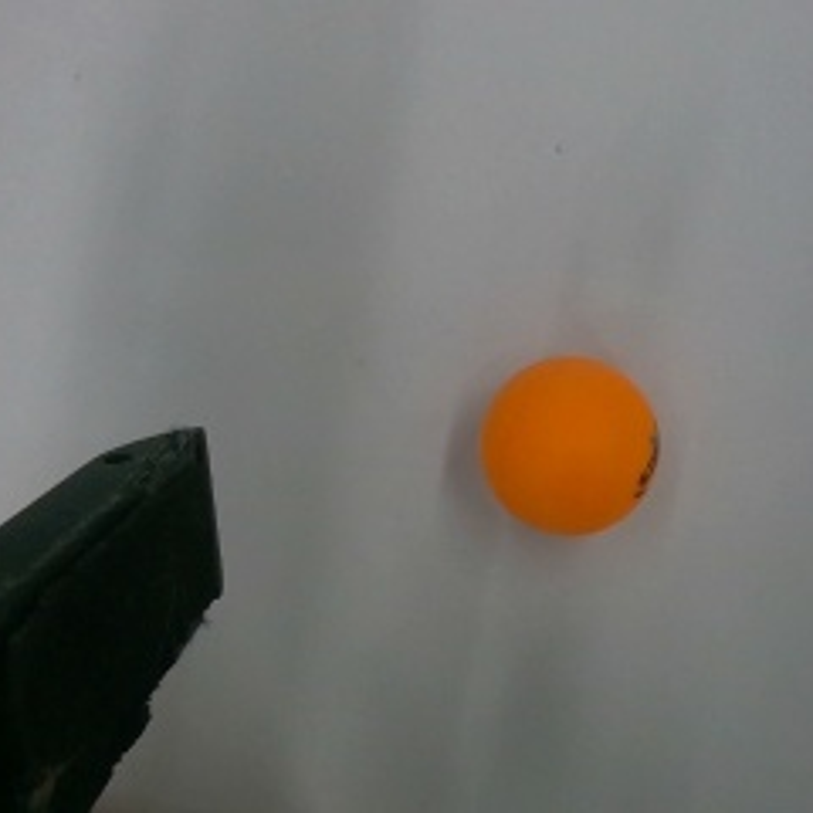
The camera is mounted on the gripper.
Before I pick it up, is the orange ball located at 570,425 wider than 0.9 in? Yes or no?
Yes.
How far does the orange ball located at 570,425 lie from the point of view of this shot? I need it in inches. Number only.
6.1
